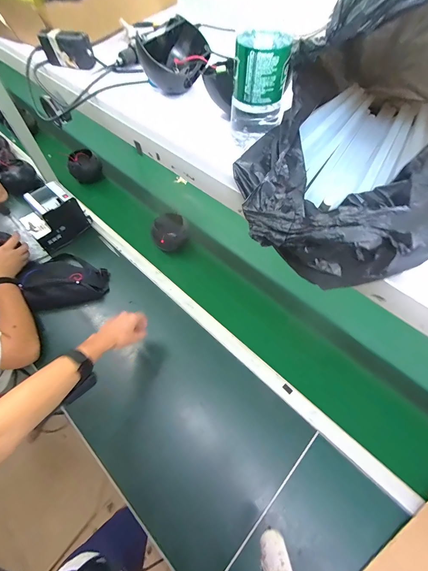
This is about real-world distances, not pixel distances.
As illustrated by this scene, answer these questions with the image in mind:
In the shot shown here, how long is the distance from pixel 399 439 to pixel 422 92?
634 millimetres

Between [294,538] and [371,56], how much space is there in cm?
83.7

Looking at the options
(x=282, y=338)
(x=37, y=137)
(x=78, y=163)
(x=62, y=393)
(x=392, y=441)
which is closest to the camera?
(x=62, y=393)

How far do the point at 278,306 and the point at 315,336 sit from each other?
0.13m

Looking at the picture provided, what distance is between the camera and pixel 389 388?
624mm

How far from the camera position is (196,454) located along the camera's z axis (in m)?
0.70

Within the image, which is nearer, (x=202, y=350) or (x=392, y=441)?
(x=392, y=441)

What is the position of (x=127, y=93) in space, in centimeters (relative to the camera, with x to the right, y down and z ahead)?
(-17.2, -38.2, 52.9)

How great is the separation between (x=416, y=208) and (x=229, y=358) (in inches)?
26.11

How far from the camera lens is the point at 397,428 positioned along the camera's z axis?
0.58m

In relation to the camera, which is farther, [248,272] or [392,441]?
[248,272]

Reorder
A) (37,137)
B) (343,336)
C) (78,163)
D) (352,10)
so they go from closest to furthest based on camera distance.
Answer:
(352,10) < (343,336) < (78,163) < (37,137)

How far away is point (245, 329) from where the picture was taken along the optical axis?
2.744 feet

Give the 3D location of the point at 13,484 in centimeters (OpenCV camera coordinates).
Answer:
(-89.6, 88.7, 118.3)

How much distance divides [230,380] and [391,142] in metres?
0.67

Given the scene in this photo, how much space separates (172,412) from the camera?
0.75 m

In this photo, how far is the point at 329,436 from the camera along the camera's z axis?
62.0 cm

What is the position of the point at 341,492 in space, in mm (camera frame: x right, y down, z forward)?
(266, 433, 560)

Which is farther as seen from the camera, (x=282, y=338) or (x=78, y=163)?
(x=78, y=163)

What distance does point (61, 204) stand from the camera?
2.841ft

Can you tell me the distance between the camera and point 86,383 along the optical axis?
51.5 cm

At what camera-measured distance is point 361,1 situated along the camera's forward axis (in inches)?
9.30

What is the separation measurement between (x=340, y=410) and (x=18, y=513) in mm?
1403
